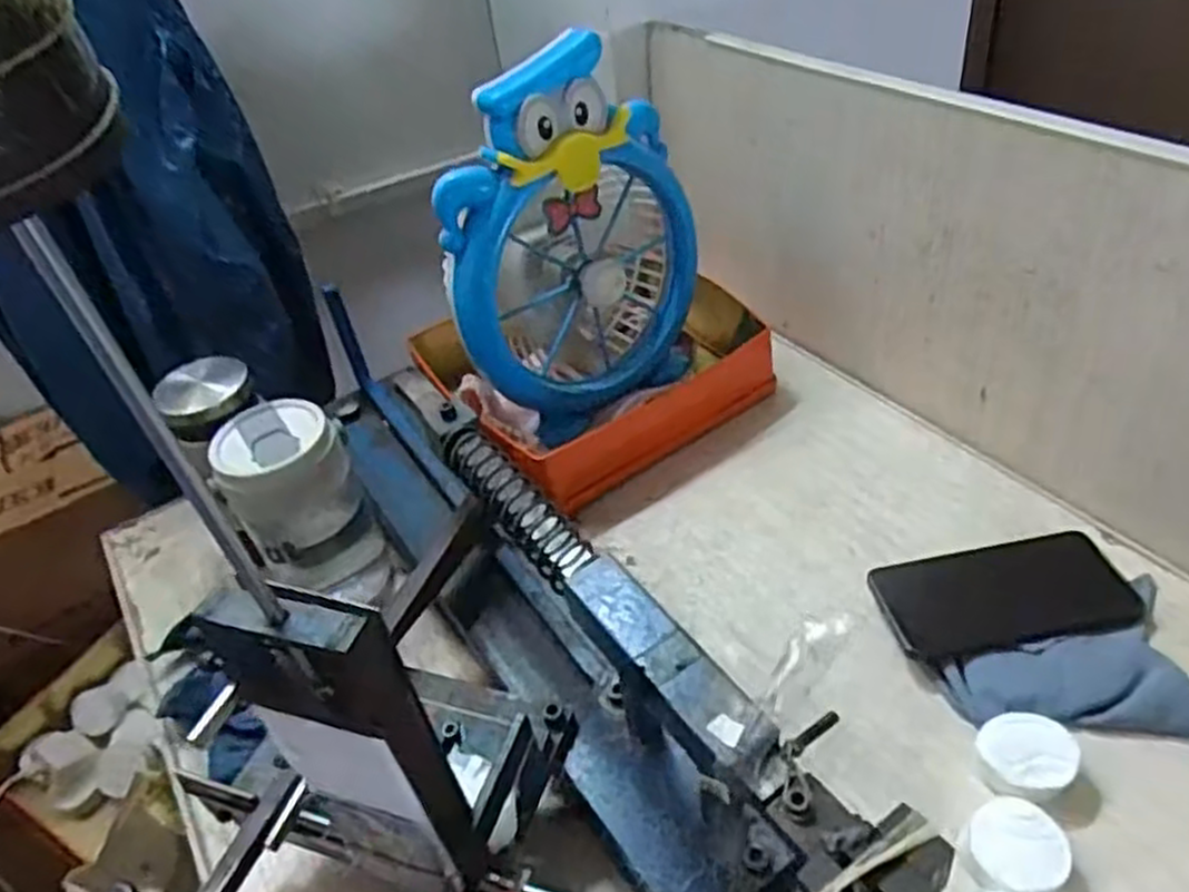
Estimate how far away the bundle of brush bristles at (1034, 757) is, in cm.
47.8
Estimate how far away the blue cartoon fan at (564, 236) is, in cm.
70.4
